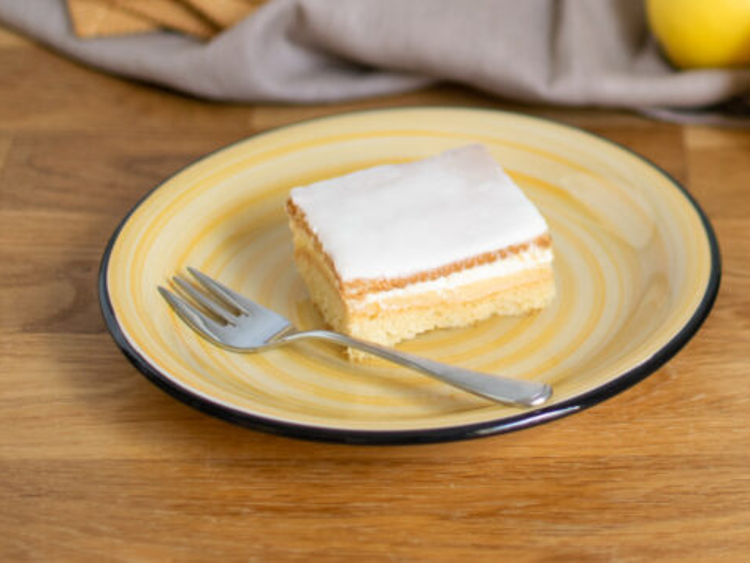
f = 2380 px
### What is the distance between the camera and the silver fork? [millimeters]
757

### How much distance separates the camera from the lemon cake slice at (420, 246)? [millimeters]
753

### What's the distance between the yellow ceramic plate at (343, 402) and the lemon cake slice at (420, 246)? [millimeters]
53

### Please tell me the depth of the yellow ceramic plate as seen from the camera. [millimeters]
743

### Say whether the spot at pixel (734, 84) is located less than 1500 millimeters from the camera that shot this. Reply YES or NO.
YES

